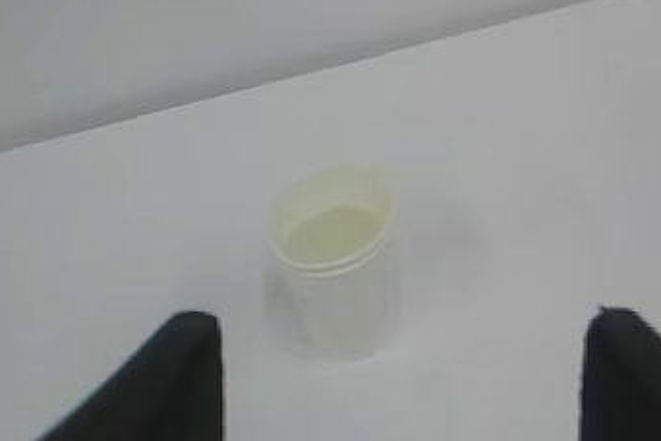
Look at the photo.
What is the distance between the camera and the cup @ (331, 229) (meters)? Roughly 0.523 meters
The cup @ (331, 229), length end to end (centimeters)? Roughly 10.0 centimeters
